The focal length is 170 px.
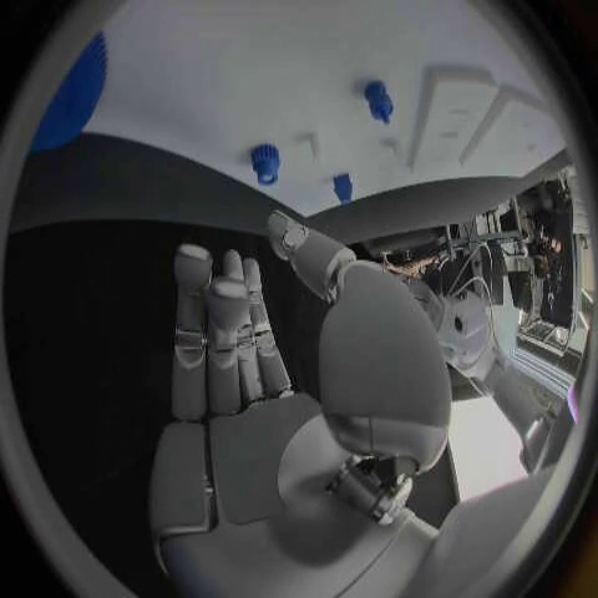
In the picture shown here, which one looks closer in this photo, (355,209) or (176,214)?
(176,214)

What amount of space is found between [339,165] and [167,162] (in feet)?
0.511

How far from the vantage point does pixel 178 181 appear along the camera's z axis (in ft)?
0.395

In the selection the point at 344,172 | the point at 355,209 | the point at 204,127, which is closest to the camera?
the point at 204,127

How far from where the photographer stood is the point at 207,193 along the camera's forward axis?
15.7 cm

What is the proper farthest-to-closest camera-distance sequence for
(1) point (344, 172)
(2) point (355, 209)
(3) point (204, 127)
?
1. (2) point (355, 209)
2. (1) point (344, 172)
3. (3) point (204, 127)

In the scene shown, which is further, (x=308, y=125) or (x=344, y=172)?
(x=344, y=172)

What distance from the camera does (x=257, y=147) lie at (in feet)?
0.352

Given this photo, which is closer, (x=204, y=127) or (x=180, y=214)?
(x=204, y=127)

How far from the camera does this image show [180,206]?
0.527 ft

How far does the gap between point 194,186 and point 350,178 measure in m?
0.171

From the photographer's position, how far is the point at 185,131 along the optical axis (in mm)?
72

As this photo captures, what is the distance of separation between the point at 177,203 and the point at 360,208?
0.301 m

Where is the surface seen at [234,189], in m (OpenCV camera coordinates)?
(-0.066, -0.097, 0.166)

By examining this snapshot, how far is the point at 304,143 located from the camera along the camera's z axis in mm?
112

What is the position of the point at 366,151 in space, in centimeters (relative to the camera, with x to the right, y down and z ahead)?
(6.7, -10.8, 12.4)

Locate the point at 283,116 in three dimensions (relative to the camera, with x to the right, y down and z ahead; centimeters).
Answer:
(-0.7, -9.4, 8.4)

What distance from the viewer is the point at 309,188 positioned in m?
0.186

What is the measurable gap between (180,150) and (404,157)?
7.88 inches

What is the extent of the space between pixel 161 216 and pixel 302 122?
0.188m

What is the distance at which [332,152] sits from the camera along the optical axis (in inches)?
4.93

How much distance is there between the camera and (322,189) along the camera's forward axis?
19.3 cm

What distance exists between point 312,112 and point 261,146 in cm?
4.4
